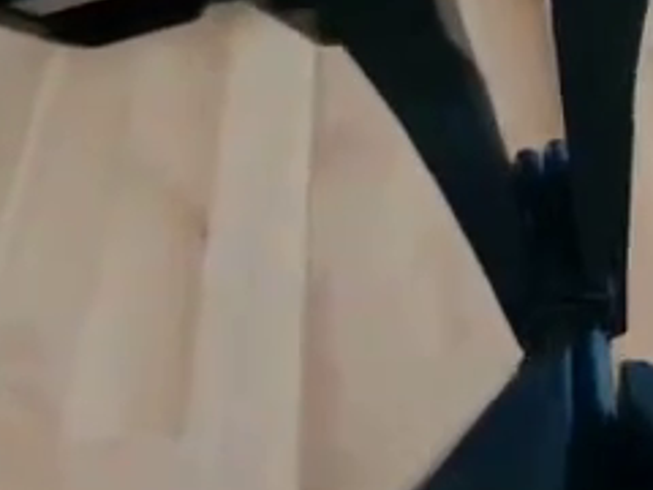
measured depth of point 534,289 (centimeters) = 14
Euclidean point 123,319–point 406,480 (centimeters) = 14
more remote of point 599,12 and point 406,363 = point 406,363
